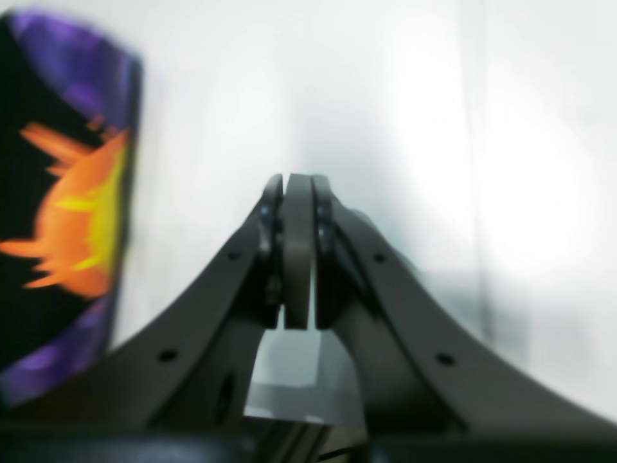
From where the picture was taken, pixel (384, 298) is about 7.1 cm away.
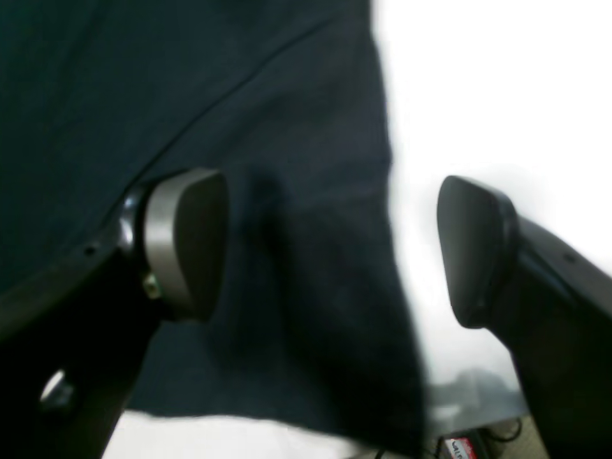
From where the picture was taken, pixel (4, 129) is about 23.5 cm away.
